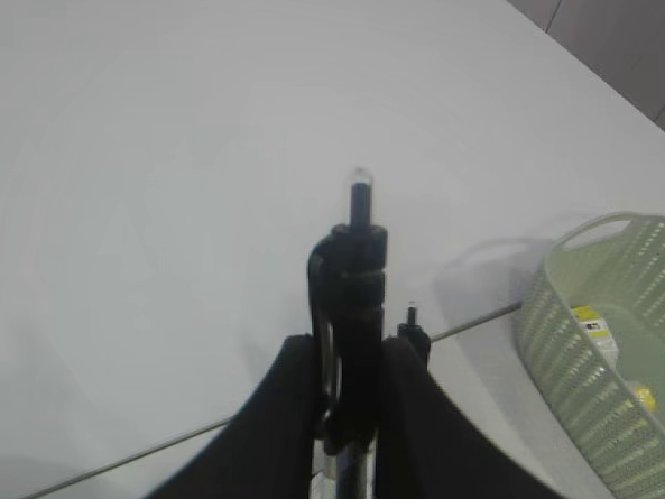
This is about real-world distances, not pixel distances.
Length of the straight line joining pixel [45, 326] and pixel [113, 441]? A rough figure will do.
About 10 cm
Depth of pixel [343, 212] from the viewer? A rough figure will do.
About 50 cm
How far apart, point to point, are pixel [334, 295] and pixel [343, 212]? A rough figure will do.
About 40 cm
Compute the norm of the vector from pixel [554, 306] to pixel [415, 248]. A rough figure will do.
About 15 cm
